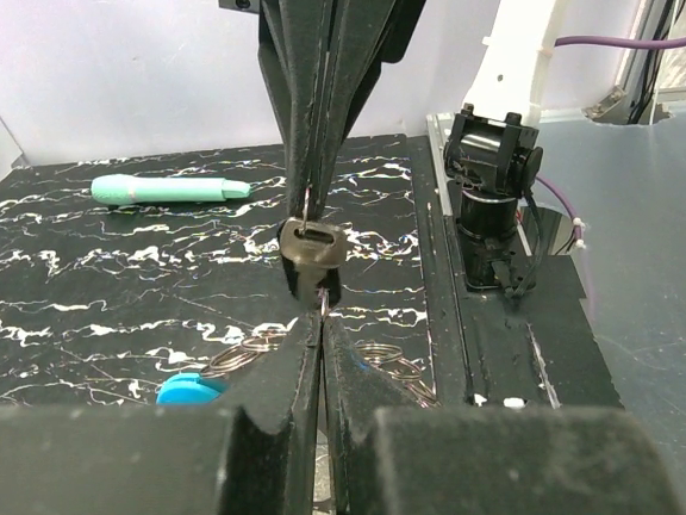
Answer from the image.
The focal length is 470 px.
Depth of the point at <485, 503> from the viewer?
3.0 centimeters
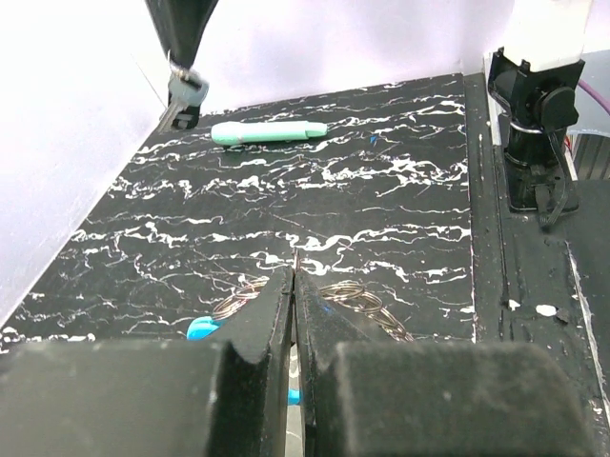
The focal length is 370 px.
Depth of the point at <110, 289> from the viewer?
58.1 centimeters
